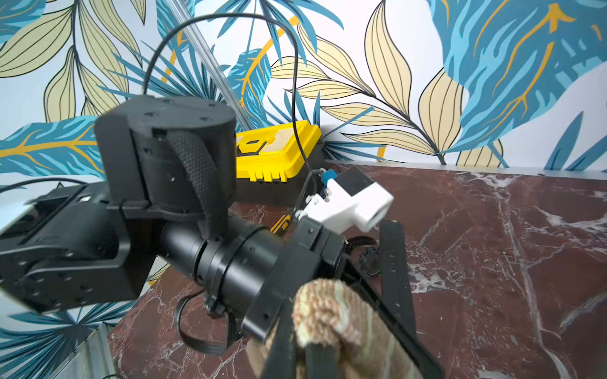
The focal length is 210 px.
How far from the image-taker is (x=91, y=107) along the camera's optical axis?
55.2 centimetres

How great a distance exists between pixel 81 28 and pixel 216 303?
749 millimetres

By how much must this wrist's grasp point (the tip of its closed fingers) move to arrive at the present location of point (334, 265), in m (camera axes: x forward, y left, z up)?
(0.021, -0.019, 0.011)

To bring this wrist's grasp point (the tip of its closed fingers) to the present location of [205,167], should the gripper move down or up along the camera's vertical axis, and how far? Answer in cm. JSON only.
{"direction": "up", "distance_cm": 6.0}

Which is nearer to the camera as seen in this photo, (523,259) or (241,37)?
(523,259)

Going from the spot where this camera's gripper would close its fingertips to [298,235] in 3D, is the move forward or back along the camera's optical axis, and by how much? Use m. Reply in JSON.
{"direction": "forward", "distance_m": 0.024}

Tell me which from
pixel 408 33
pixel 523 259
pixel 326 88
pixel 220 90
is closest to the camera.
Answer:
pixel 523 259

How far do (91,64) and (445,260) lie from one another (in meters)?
0.893

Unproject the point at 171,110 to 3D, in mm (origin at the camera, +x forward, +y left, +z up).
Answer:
(125, 75, 42)

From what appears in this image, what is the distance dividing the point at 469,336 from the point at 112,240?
414mm

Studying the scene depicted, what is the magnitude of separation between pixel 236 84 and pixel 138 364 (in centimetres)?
78.0

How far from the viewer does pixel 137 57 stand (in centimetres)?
60.6

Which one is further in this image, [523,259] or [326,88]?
[326,88]

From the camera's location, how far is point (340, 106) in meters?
0.586

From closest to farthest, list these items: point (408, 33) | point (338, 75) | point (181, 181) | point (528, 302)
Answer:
1. point (181, 181)
2. point (528, 302)
3. point (408, 33)
4. point (338, 75)

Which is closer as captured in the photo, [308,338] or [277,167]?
[308,338]

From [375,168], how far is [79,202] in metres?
0.582

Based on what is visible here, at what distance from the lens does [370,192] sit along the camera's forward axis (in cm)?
17.6

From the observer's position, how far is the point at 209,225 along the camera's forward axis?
0.430ft

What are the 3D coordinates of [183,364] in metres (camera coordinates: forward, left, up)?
(0.427, 0.230, -0.333)

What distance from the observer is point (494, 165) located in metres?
0.467

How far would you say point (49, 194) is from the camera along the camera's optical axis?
16.2 cm

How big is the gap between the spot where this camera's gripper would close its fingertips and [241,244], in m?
0.062

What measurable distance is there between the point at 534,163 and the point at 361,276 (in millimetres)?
529

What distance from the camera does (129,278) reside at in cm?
13.4

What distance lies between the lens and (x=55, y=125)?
51.0cm

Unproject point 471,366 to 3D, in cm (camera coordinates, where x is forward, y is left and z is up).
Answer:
(26.8, -21.9, -21.1)
